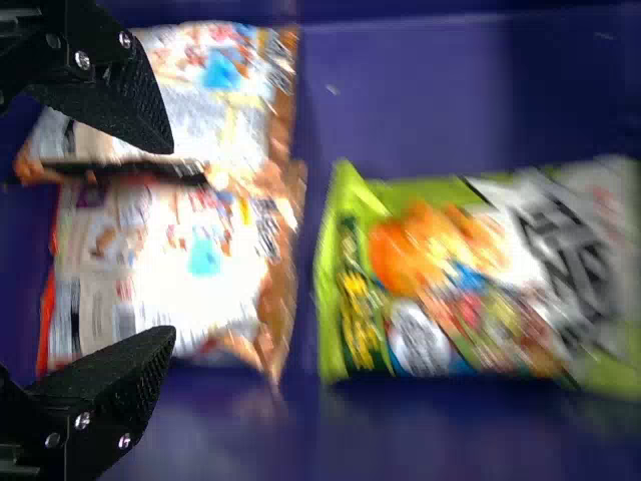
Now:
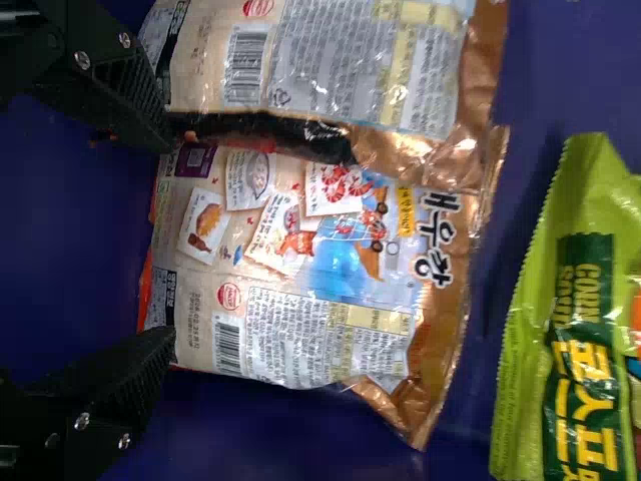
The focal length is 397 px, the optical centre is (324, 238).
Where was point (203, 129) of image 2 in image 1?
[101, 172]
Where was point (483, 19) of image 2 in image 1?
[279, 103]
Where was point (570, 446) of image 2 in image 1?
[354, 341]
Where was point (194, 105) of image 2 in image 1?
[95, 156]
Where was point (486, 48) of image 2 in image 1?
[283, 118]
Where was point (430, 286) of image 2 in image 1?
[265, 259]
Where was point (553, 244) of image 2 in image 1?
[334, 226]
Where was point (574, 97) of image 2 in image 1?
[342, 145]
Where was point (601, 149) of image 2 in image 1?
[350, 171]
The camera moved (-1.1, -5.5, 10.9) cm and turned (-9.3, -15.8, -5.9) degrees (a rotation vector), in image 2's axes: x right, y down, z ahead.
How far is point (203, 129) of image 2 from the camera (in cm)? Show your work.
Same point in image 1: (101, 172)
Lens distortion: small
With the camera's turn undone = (101, 172) rotated by (9.3, 15.8, 5.9) degrees = (233, 98)
Shift in y = 98 - 129 = -31 px
Pixels from centre = 98 - 238 = -140 px
Depth = (focal length * move down - pixels from centre * move ahead) / shift = (397 * (-5.5) - (-140) * 10.9) / (-31) = (-2183.5 - (-1526)) / (-31) = -657.5 / (-31) = 21.2 cm
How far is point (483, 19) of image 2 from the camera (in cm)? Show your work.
Same point in image 1: (279, 103)
Lens distortion: small
With the camera's turn undone = (279, 103) rotated by (9.3, 15.8, 5.9) degrees = (409, 25)
Shift in x = 409 - 483 = -74 px
Pixels from centre = 409 - 324 = 85 px
Depth = (focal length * move right - pixels from centre * move ahead) / shift = (397 * (-1.1) - 85 * 10.9) / (-74) = (-436.7 - 926.5) / (-74) = -1363.2 / (-74) = 18.4 cm
